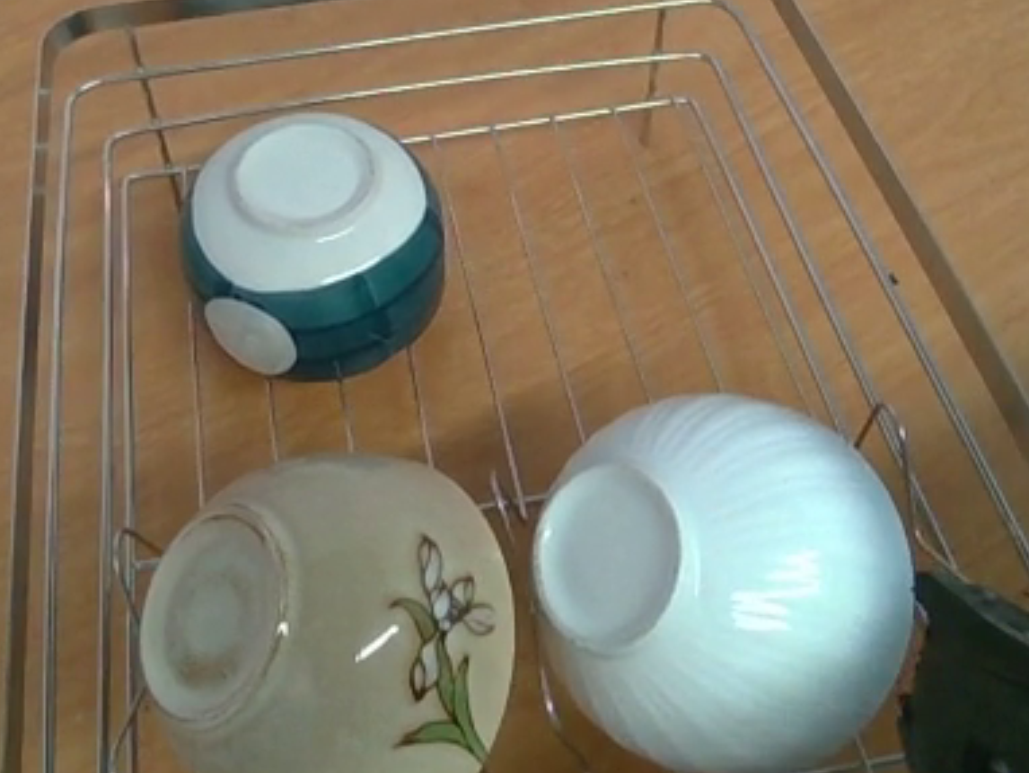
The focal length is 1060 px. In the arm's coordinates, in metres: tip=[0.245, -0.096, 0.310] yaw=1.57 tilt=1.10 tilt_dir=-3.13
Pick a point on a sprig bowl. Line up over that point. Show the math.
Sprig bowl: pixel (324, 682)
Going straight down, the gripper lands: below the picture
Offset right in the picture ≈ -0.024 m
Offset up in the picture ≈ 0.046 m
Picture right, in the arm's axes = (cos(yaw), sin(yaw)) = (cos(1.57), sin(1.57)) = (0.001, 1.000)
Picture up, in the arm's axes = (-sin(yaw), cos(yaw)) = (-1.000, 0.001)
Move = offset right · picture right + offset up · picture up = -0.024 · (0.001, 1.000) + 0.046 · (-1.000, 0.001) = (-0.046, -0.024) m
Goal = tip + move = (0.245, -0.096) + (-0.046, -0.024) = (0.199, -0.120) m
Length of the move = √((-0.046)² + (-0.024)²) = 0.052 m
Lined up already (within 0.02 m)? 0.052 ≥ 0.02, so no
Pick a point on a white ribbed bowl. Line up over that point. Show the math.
White ribbed bowl: pixel (723, 583)
Going straight down, the gripper lands: below the picture
Offset right in the picture ≈ 0.081 m
Offset up in the picture ≈ 0.072 m
Picture right, in the arm's axes = (cos(yaw), sin(yaw)) = (cos(1.57), sin(1.57)) = (0.001, 1.000)
Picture up, in the arm's axes = (-sin(yaw), cos(yaw)) = (-1.000, 0.001)
Move = offset right · picture right + offset up · picture up = 0.081 · (0.001, 1.000) + 0.072 · (-1.000, 0.001) = (-0.072, 0.081) m
Goal = tip + move = (0.245, -0.096) + (-0.072, 0.081) = (0.173, -0.015) m
Length of the move = √((-0.072)² + 0.081²) = 0.108 m
Lined up already (within 0.02 m)? 0.108 ≥ 0.02, so no
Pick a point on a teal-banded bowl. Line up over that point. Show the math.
Teal-banded bowl: pixel (313, 238)
Going straight down, the gripper lands: below the picture
Offset right in the picture ≈ -0.039 m
Offset up in the picture ≈ 0.217 m
Picture right, in the arm's axes = (cos(yaw), sin(yaw)) = (cos(1.57), sin(1.57)) = (0.001, 1.000)
Picture up, in the arm's axes = (-sin(yaw), cos(yaw)) = (-1.000, 0.001)
Move = offset right · picture right + offset up · picture up = -0.039 · (0.001, 1.000) + 0.217 · (-1.000, 0.001) = (-0.217, -0.039) m
Goal = tip + move = (0.245, -0.096) + (-0.217, -0.039) = (0.028, -0.135) m
Length of the move = √((-0.217)² + (-0.039)²) = 0.220 m
Lined up already (within 0.02 m)? 0.220 ≥ 0.02, so no
